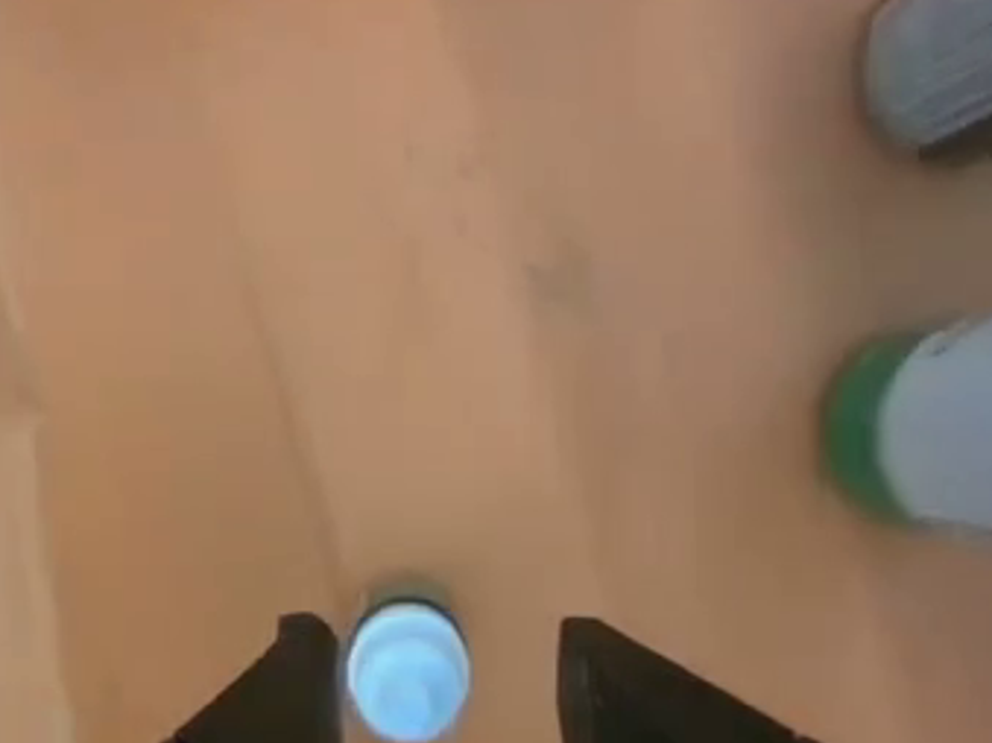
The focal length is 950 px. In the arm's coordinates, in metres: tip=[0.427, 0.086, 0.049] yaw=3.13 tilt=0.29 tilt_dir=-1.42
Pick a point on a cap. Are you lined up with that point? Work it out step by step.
Cap: pixel (408, 668)
Going straight down, the gripper lands at: (451, 648)
Offset right in the picture ~ -0.005 m
Offset up in the picture ~ -0.002 m
Picture right, in the arm's axes = (cos(yaw), sin(yaw)) = (cos(3.13), sin(3.13)) = (-1.000, 0.012)
Picture up, in the arm's axes = (-sin(yaw), cos(yaw)) = (-0.012, -1.000)
Move = offset right * picture right + offset up * picture up = -0.005 * (-1.000, 0.012) + (-0.002) * (-0.012, -1.000) = (0.005, 0.002) m
Goal = tip + move = (0.427, 0.086) + (0.005, 0.002) = (0.432, 0.088) m
Length of the move = sqrt(0.005**2 + 0.002**2) = 0.005 m
Lined up (within 0.02 m)? 0.005 < 0.02, so yes
